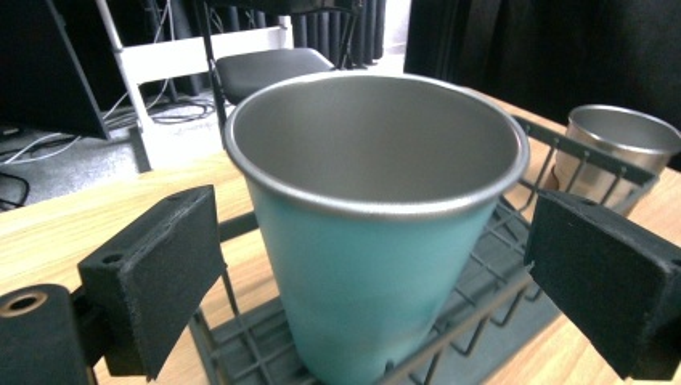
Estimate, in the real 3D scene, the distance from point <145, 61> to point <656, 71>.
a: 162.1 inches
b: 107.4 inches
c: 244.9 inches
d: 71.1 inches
d
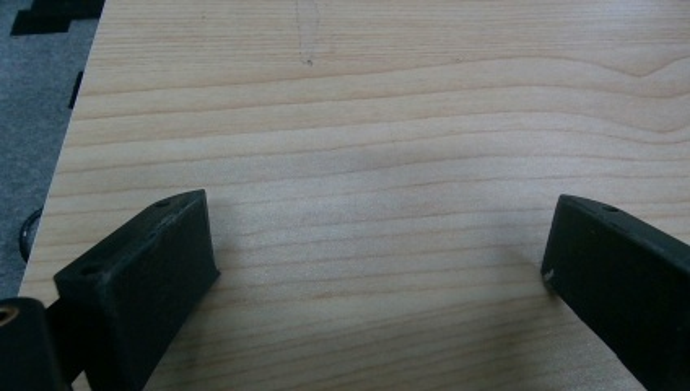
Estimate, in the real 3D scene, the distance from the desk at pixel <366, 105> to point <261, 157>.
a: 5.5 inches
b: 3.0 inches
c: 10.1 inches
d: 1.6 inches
d
